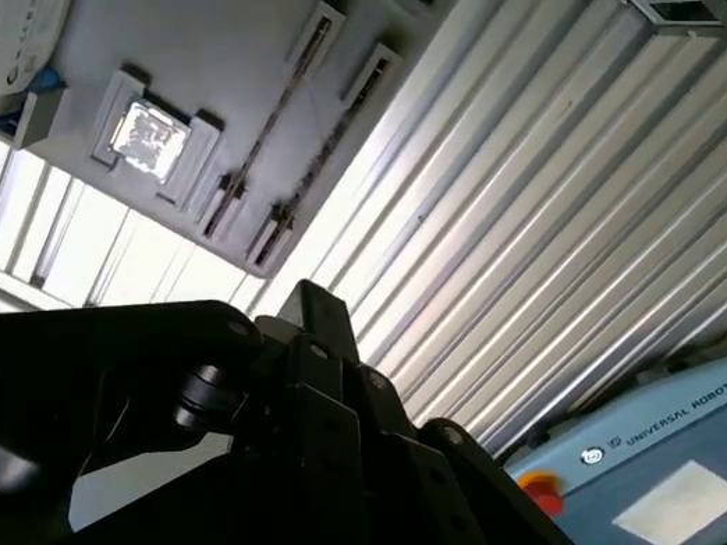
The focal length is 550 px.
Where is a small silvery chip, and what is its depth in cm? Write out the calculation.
Pixel: (149, 138)
Edges: (119, 122), (177, 156)
Apparent size = sqrt((177 - 119)**2 + (156 - 122)**2) = 67 px
True size ~ 3.7 cm
Depth = focal length * true size / apparent size = 550 * 3.7 / 67 = 30.4 cm
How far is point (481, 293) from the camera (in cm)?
37.8
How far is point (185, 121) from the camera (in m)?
0.318
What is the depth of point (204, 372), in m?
0.104
